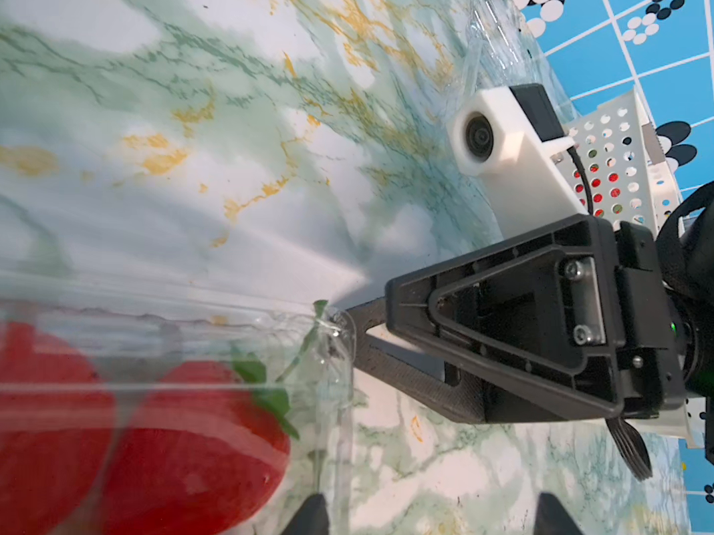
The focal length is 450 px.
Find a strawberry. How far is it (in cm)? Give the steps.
Pixel: (202, 451)
Edge pixels: (125, 432), (268, 499)
Apparent span = sqrt((268 - 125)^2 + (499 - 432)^2) = 158 px
Real span: about 4.2 cm
Distance from the camera = focal length * real span / apparent span = 450 * 4.2 / 158 = 12.0 cm
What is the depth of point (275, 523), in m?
0.145
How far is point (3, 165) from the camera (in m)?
0.107
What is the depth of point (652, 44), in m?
0.528
